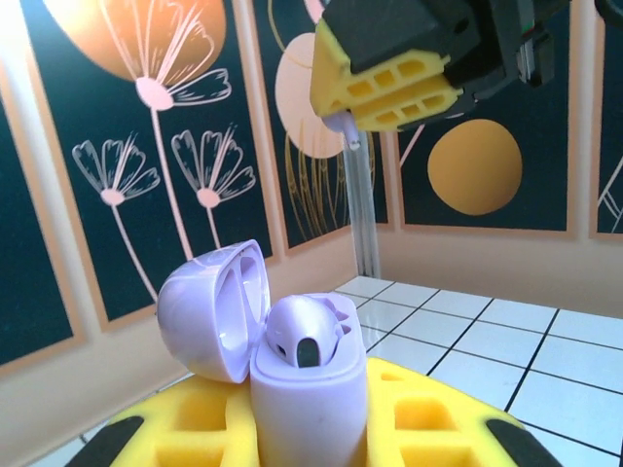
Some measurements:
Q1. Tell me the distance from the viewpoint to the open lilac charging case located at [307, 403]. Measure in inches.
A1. 2.3 inches

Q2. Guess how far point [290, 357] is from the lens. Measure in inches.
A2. 2.5 inches

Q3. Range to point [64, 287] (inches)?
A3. 19.0 inches

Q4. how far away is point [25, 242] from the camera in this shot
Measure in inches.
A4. 17.7 inches

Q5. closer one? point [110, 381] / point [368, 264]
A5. Point [110, 381]

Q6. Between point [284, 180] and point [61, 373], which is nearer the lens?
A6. Point [61, 373]

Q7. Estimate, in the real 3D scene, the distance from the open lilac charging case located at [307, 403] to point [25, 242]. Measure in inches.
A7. 20.3 inches

